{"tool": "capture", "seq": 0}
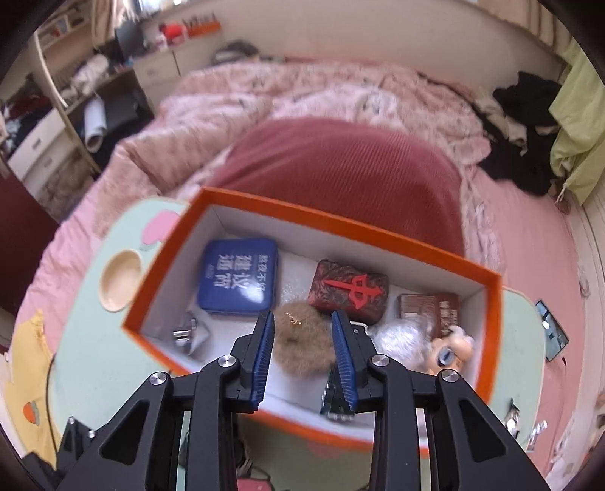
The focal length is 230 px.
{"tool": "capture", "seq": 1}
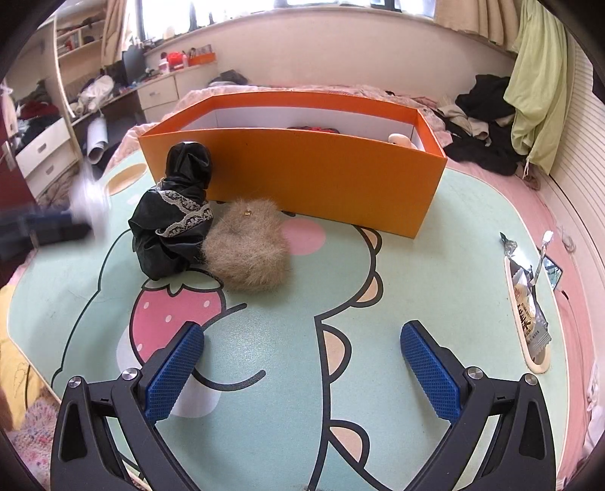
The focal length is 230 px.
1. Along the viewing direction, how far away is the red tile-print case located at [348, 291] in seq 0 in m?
Roughly 0.177 m.
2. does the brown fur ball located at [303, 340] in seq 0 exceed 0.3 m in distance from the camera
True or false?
False.
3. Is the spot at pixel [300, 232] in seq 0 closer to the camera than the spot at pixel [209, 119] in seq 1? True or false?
True.
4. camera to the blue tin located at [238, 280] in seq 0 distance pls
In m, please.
Roughly 0.190 m.
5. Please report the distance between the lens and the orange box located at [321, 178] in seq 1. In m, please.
Roughly 0.159 m.
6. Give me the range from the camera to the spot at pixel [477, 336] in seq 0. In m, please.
Roughly 0.146 m.
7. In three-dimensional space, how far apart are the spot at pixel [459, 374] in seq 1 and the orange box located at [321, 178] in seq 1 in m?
Roughly 0.145 m.
